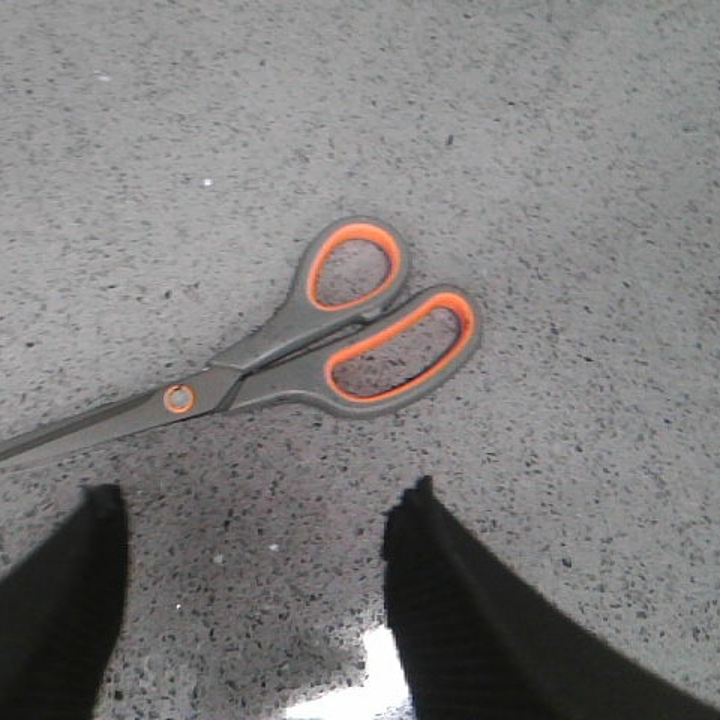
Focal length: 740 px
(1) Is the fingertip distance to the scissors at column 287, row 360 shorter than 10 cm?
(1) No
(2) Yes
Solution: (1) No
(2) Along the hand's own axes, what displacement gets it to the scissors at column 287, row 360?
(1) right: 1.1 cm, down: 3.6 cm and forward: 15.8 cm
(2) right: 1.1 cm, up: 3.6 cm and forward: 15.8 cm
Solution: (1) right: 1.1 cm, down: 3.6 cm and forward: 15.8 cm
